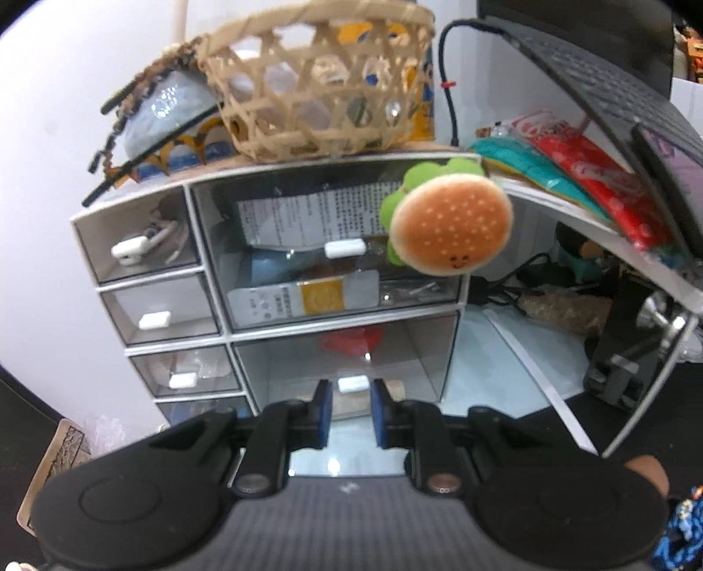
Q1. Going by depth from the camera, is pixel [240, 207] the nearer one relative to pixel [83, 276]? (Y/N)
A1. Y

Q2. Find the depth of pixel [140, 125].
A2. 15.7 centimetres

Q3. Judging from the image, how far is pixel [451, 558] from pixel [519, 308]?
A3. 32.4 centimetres

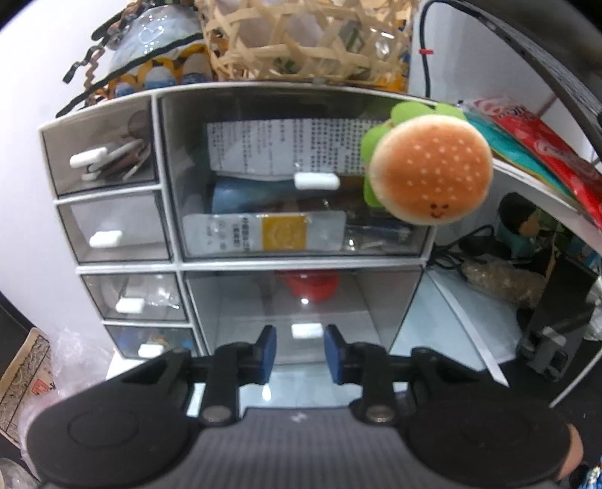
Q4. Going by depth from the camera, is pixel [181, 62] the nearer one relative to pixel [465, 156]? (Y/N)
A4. N

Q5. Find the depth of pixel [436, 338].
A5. 22.3 centimetres

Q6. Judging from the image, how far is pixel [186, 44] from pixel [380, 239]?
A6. 16.2 centimetres

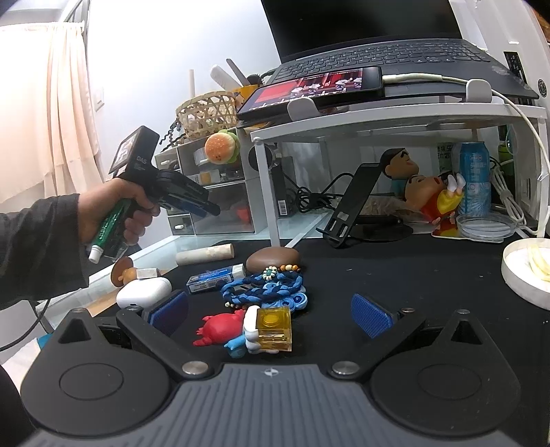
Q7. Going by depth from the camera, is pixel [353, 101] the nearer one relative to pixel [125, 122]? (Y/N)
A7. Y

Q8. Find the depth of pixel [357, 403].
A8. 4.1 centimetres

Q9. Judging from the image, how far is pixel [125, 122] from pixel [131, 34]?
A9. 35.1 centimetres

